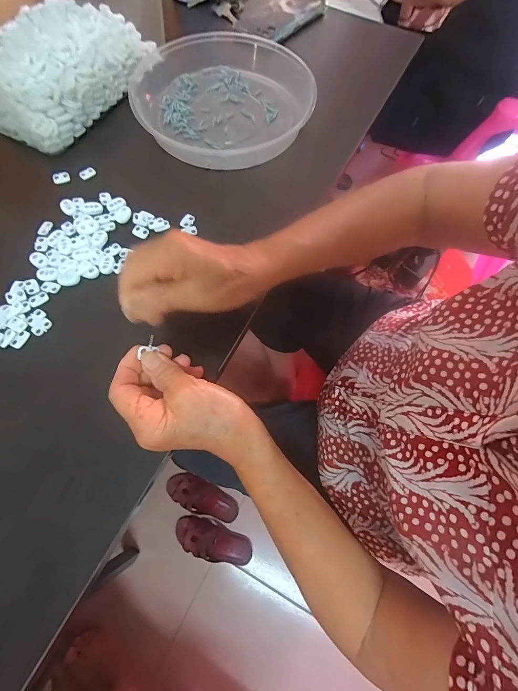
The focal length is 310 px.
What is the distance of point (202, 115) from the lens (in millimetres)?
434

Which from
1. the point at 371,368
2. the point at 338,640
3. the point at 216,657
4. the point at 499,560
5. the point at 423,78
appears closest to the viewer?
the point at 499,560

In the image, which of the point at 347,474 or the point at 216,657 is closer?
the point at 347,474

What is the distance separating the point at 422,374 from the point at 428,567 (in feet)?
0.438

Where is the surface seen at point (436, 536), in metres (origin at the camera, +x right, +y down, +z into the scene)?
(0.123, 0.132, 0.215)

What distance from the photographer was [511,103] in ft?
2.134

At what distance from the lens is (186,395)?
225mm

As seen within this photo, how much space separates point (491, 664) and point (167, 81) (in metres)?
0.682

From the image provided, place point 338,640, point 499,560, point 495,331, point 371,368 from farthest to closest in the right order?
point 371,368 → point 338,640 → point 495,331 → point 499,560

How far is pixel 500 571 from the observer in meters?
0.180

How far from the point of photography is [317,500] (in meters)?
0.269

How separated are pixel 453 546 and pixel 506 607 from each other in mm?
37

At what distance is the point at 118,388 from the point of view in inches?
8.99

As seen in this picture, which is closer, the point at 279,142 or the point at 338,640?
the point at 338,640

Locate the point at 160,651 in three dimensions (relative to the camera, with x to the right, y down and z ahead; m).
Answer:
(-0.254, 0.788, 0.802)

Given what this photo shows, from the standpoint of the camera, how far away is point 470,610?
178 mm

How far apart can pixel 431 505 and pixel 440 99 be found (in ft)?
3.232

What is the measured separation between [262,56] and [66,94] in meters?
0.276

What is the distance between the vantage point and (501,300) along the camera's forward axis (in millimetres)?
238

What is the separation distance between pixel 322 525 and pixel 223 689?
936 millimetres

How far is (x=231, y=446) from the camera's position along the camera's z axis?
9.04 inches

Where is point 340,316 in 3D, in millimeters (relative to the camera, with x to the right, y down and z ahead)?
(157, -55, 597)

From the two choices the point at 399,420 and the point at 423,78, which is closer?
the point at 399,420
